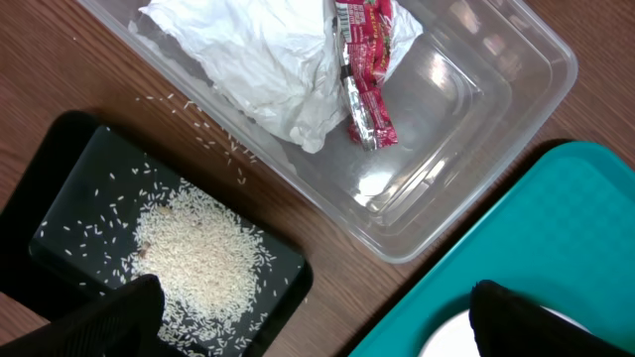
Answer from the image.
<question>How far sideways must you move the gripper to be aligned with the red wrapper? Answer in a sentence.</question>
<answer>The lateral move that lines the hand up with the red wrapper is 36 mm to the right.</answer>
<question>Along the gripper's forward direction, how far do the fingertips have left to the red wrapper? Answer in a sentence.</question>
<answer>For the fingertips to be even with the red wrapper, the arm must advance 207 mm.</answer>
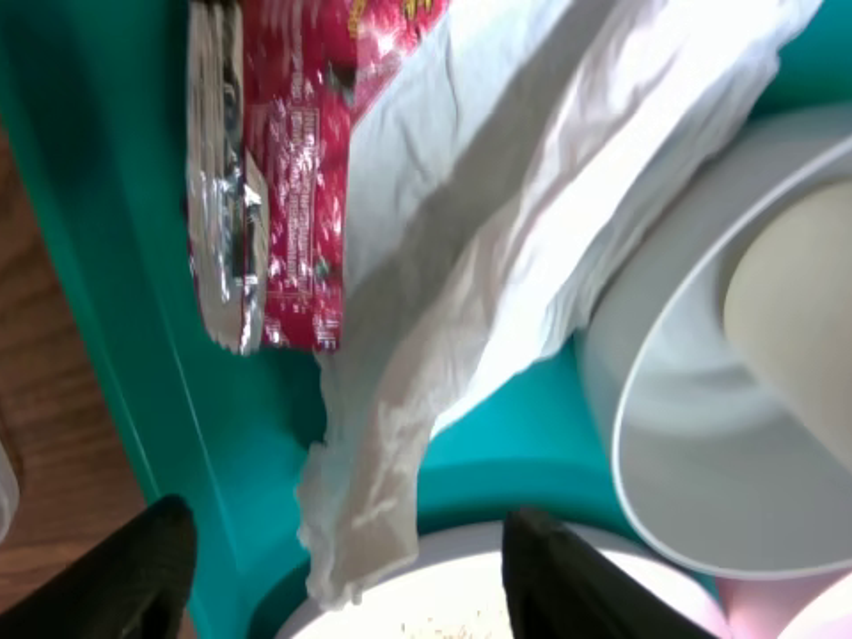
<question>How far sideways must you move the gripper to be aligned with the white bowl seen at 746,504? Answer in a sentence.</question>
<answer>The lateral move that lines the hand up with the white bowl seen at 746,504 is 112 mm to the right.</answer>
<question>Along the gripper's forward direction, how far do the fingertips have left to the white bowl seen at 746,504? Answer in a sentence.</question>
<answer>For the fingertips to be even with the white bowl seen at 746,504, the arm must advance 51 mm.</answer>
